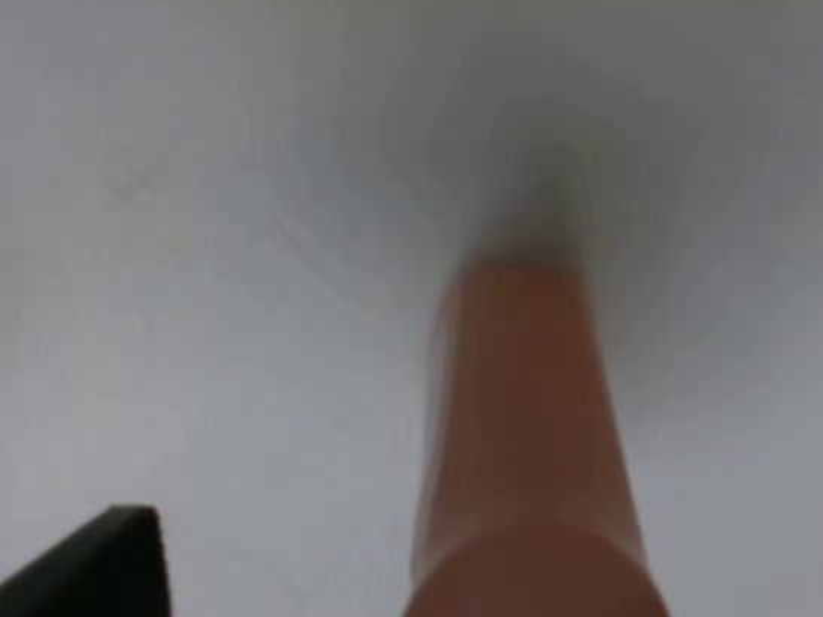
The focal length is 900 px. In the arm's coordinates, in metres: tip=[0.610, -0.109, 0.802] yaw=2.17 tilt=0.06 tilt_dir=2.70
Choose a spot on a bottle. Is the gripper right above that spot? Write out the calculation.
Bottle: at (519, 444)
Where the gripper would land: (488, 350)
Error right in the image ≈ 0.000 m
Error up in the image ≈ 0.017 m, ignoring height (the point only appears below the landing spot because of the viewpoint)
Image right, in the arm's axes = (cos(yaw), sin(yaw)) = (cos(2.17), sin(2.17)) = (-0.564, 0.826)
Image up, in the arm's axes = (-sin(yaw), cos(yaw)) = (-0.826, -0.564)
Move = error right × image right + error up × image up = 0.000 × (-0.564, 0.826) + 0.017 × (-0.826, -0.564) = (-0.014, -0.010) m
Goal = tip + move = (0.610, -0.109) + (-0.014, -0.010) = (0.596, -0.119) m
Distance to move = √((-0.014)² + (-0.010)²) = 0.017 m
Lined up (within 0.02 m)? 0.017 < 0.02, so yes
